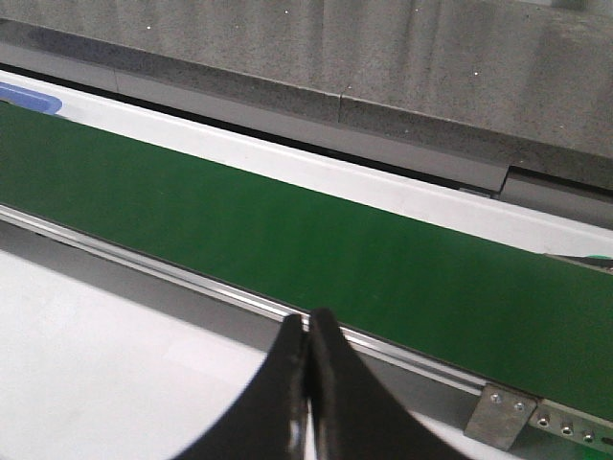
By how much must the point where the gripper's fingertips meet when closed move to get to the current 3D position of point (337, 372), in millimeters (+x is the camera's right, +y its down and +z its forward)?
(3, -5, -33)

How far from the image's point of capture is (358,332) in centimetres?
35.7

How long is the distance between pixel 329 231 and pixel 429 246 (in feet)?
0.303

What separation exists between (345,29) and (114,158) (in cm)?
49.1

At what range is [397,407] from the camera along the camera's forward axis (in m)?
0.073

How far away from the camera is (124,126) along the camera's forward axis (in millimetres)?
689

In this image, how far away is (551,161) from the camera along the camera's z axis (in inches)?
21.77

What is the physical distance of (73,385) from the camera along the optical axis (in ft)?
1.251

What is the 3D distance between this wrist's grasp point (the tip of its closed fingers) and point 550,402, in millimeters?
275

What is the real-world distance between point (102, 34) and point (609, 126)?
700 millimetres

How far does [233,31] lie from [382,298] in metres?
0.562

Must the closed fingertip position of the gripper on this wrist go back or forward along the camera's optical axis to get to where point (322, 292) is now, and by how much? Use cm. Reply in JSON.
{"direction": "forward", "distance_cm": 26.5}

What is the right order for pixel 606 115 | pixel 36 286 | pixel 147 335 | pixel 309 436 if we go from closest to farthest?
pixel 309 436 < pixel 147 335 < pixel 36 286 < pixel 606 115

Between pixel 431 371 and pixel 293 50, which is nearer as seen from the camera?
pixel 431 371

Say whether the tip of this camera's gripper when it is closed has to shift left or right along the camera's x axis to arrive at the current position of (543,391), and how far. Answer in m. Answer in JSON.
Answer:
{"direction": "right", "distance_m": 0.160}

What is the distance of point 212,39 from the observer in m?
0.728

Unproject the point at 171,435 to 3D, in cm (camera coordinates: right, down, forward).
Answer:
(-9.9, 16.2, 35.6)

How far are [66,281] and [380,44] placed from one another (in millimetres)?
581

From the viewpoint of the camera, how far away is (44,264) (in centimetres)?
47.9

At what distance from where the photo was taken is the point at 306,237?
0.432 metres

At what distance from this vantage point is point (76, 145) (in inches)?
20.43

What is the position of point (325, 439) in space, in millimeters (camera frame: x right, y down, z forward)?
(3, 32, 70)

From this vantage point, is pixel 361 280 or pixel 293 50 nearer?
pixel 361 280

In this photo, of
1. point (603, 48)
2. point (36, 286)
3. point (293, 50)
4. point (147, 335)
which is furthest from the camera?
point (603, 48)

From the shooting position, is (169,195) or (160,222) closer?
(160,222)

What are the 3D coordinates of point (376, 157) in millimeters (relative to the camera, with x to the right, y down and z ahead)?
(101, -85, 652)

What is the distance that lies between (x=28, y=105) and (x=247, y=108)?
0.310m
